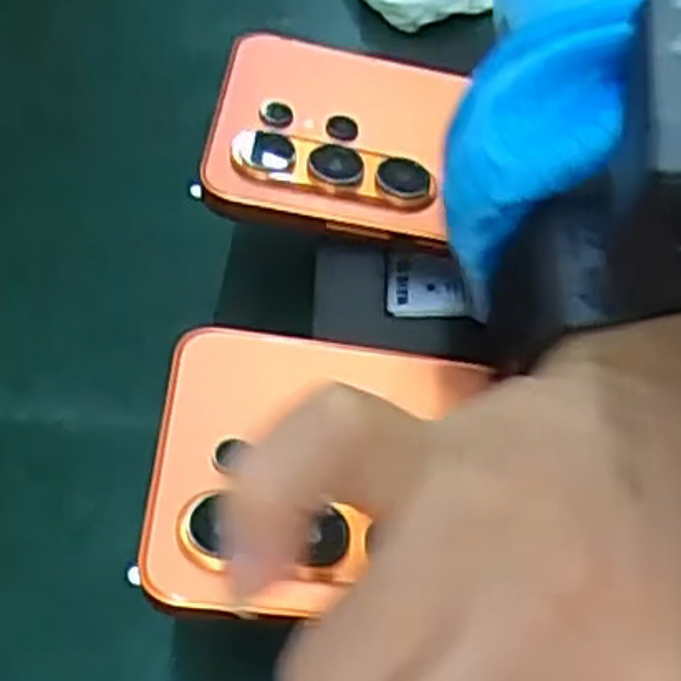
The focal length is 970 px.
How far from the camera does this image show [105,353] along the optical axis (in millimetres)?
325

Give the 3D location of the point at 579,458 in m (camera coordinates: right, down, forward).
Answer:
(0.042, 0.021, 0.168)

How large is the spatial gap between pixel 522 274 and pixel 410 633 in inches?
4.62

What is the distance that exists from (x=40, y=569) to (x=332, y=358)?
0.327 feet

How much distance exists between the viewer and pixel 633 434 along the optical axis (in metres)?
0.175

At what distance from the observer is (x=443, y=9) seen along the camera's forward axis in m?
0.413

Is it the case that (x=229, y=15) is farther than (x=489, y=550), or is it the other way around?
(x=229, y=15)

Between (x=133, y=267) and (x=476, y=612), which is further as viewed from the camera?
(x=133, y=267)

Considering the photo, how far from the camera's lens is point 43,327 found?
333 millimetres

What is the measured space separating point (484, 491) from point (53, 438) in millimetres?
177

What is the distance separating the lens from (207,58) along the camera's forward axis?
42.0cm

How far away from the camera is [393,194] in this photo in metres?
0.297

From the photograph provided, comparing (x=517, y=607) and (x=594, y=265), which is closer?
(x=517, y=607)

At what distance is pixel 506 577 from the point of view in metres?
0.149

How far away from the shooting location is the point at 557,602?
0.145 meters

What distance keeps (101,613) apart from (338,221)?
128mm

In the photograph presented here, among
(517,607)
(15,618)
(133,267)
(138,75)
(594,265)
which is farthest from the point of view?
(138,75)

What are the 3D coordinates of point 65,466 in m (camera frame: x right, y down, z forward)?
(-0.080, 0.038, 0.294)

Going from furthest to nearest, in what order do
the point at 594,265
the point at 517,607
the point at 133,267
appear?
the point at 133,267 → the point at 594,265 → the point at 517,607

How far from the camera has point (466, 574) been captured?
5.91 inches

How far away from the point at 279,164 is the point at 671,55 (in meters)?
0.145

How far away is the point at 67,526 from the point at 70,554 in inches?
0.40

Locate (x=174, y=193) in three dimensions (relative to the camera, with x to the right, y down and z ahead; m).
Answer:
(-0.057, -0.049, 0.365)
